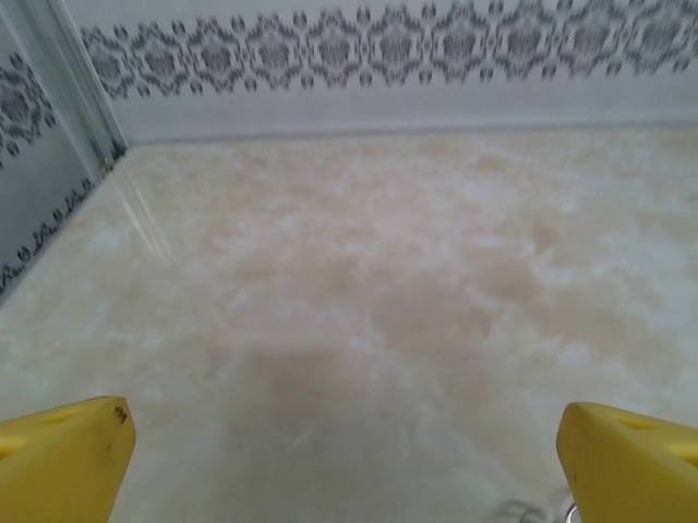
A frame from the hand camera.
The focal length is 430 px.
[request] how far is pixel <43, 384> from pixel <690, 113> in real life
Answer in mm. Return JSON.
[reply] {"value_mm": 592}
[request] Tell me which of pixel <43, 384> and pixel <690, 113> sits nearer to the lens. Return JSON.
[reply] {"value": "pixel <43, 384>"}
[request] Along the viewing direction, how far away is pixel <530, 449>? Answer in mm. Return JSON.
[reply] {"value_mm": 202}
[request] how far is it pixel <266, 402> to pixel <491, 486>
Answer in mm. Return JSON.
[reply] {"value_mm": 118}
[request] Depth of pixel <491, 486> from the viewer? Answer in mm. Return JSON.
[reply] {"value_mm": 192}
